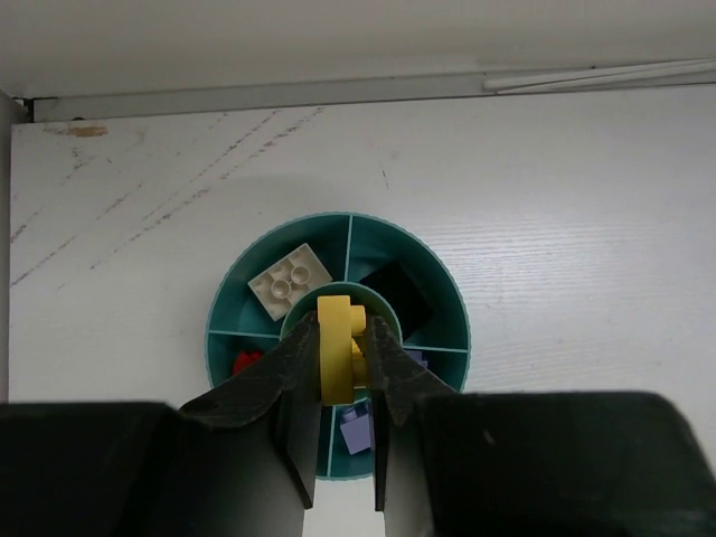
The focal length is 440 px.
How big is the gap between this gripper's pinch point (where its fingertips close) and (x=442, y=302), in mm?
146

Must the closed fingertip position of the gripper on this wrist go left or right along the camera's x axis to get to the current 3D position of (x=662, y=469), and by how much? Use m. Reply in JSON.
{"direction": "right", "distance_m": 0.027}

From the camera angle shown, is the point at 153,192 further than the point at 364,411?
Yes

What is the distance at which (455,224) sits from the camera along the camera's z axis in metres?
0.358

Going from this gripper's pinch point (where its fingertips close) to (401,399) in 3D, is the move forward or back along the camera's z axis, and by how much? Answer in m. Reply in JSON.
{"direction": "back", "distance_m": 0.074}

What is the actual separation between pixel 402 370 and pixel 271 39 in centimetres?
32.8

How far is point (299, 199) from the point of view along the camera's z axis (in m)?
0.352

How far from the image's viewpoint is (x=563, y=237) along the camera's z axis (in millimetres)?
363

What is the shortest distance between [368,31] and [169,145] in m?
0.183

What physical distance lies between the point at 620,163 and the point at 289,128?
286mm

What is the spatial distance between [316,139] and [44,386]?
0.915ft

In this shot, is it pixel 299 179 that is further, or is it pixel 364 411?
pixel 299 179

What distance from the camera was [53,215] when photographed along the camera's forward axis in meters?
0.337

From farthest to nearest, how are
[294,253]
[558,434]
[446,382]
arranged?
[294,253] → [446,382] → [558,434]

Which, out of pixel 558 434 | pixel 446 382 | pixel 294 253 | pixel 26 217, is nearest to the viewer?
pixel 558 434

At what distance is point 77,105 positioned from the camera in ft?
1.195

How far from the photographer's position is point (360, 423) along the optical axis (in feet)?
0.898

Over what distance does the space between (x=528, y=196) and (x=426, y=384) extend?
0.321m

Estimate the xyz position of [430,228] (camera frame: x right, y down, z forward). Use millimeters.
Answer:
(56, -37, 356)

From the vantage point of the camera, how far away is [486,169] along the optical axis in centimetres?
36.7

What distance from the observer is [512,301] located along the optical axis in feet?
1.154

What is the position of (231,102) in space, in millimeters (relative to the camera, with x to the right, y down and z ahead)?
(-110, -146, 369)

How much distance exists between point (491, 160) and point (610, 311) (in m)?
0.158

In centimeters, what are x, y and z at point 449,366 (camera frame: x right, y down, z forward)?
(5.4, 5.6, 26.8)

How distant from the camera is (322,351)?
12.6 cm

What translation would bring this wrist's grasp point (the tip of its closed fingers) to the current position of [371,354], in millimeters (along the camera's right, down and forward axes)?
(8, 3, -45)

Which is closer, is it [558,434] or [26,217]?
[558,434]
